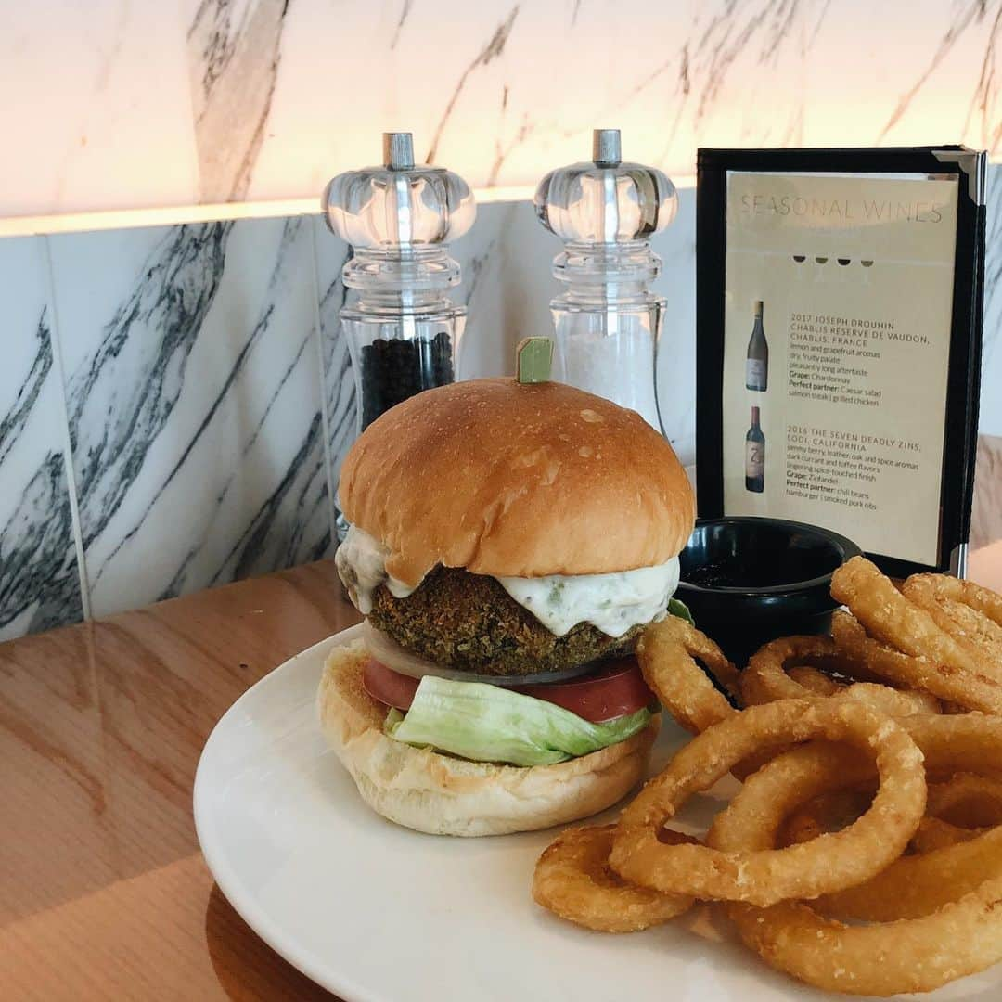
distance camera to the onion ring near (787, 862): 47 cm
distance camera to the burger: 56 cm
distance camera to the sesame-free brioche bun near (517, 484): 55 cm
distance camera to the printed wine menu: 72 cm
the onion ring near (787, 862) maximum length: 8 cm
